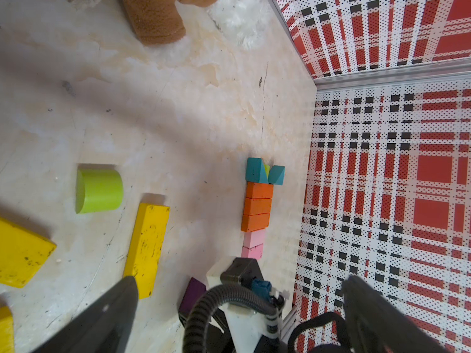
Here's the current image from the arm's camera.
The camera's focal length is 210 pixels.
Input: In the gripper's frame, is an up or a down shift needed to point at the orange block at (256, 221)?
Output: Down
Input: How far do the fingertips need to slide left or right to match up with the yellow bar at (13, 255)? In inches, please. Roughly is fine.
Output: Left 6 in
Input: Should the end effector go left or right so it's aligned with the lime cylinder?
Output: Left
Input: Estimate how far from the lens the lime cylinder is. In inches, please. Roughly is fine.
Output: Approx. 7 in
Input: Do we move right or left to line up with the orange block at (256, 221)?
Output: Right
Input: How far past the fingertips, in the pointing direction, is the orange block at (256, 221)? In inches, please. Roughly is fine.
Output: Approx. 10 in
